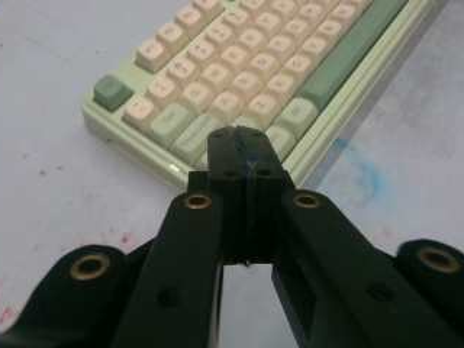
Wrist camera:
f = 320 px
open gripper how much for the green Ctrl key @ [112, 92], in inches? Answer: 0.8 inches or so.
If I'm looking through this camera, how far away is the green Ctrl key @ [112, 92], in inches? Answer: Looks like 7.5 inches.
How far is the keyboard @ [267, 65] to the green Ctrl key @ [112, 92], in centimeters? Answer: 9.5 centimeters
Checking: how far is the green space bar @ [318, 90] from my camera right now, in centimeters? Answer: 18.0 centimeters from the camera.
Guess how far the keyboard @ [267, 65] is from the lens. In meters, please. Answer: Approximately 0.192 meters.
